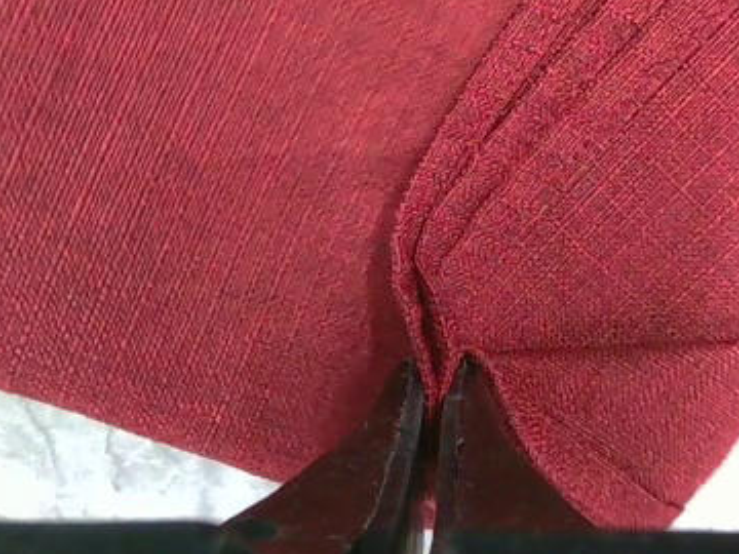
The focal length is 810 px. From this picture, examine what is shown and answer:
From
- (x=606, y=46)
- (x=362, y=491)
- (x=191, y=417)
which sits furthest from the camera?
(x=191, y=417)

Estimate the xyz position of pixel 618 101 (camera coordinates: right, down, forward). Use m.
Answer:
(0.045, -0.032, 0.141)

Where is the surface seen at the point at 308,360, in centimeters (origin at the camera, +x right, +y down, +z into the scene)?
(-1.1, 1.6, 15.7)

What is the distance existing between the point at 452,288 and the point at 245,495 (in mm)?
66

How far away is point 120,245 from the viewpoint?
0.484ft

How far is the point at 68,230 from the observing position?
14.6cm

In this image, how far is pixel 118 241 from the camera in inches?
5.78

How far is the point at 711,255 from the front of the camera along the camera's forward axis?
0.148 metres

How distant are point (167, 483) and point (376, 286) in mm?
64

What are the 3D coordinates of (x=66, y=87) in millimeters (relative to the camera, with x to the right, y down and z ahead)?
(-49, -31, 138)

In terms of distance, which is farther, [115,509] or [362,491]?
[115,509]

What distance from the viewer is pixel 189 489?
0.575ft

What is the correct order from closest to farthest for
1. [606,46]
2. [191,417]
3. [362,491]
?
[362,491]
[606,46]
[191,417]

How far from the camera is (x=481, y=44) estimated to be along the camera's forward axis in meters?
0.141

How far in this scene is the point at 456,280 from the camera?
0.151 m

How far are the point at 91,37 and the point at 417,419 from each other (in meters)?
0.081

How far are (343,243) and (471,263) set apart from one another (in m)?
0.024

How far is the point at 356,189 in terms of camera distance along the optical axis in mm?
148

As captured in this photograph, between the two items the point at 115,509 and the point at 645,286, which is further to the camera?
the point at 115,509

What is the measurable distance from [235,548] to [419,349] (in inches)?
4.42

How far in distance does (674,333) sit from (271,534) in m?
0.105

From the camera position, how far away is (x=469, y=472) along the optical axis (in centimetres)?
9.1
